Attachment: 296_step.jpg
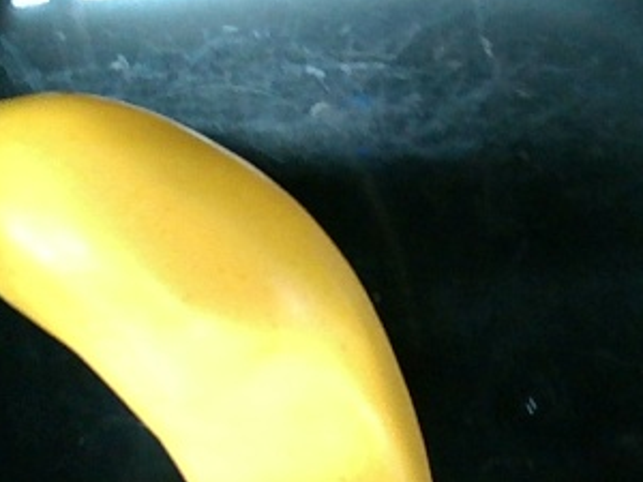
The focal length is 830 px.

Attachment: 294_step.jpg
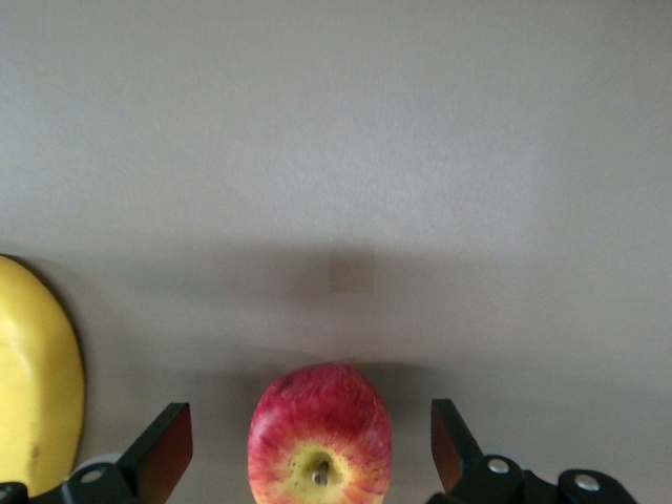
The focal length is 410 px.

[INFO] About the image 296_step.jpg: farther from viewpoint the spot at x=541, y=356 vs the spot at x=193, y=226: The spot at x=541, y=356.
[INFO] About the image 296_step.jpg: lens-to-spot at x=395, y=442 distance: 11.5 cm.
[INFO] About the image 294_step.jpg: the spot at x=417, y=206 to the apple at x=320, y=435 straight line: 12.0 cm.
